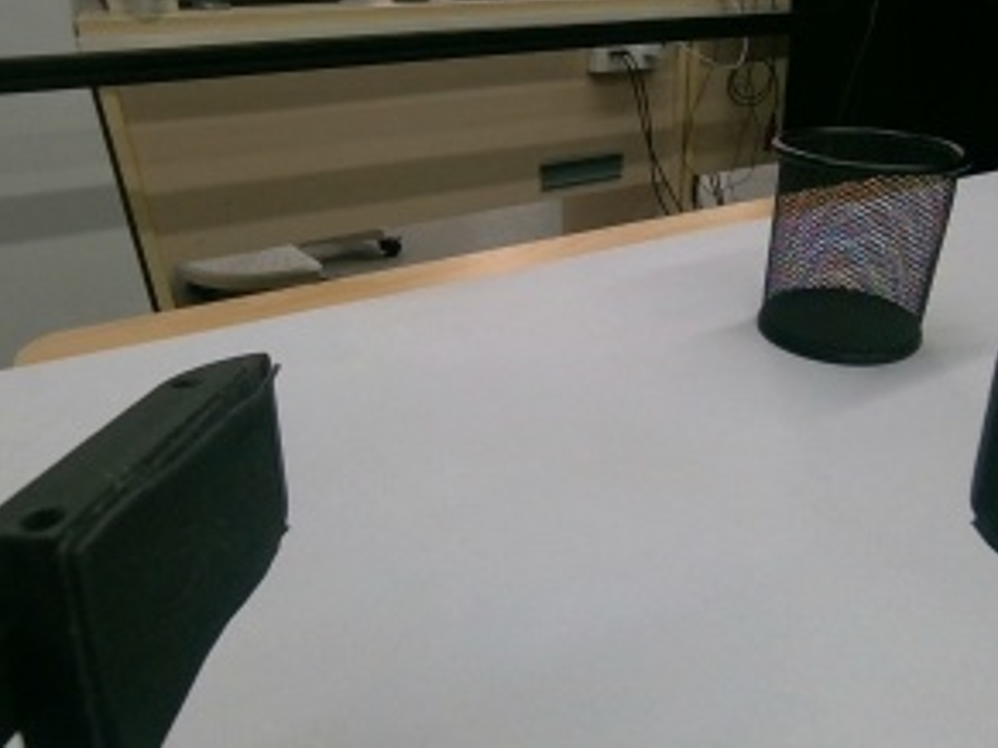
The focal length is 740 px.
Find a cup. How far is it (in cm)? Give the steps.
Position in the image: (869, 180)
Endpoints: (773, 237), (937, 253)
Size in pixels = sqrt((937 - 773)^2 + (253 - 237)^2) = 165 px
Actual size ≈ 7.4 cm
Distance = focal length * actual size / size in pixels = 740 * 7.4 / 165 = 33.2 cm
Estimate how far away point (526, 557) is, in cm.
24.4
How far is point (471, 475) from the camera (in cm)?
28.6
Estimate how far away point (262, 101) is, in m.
1.322
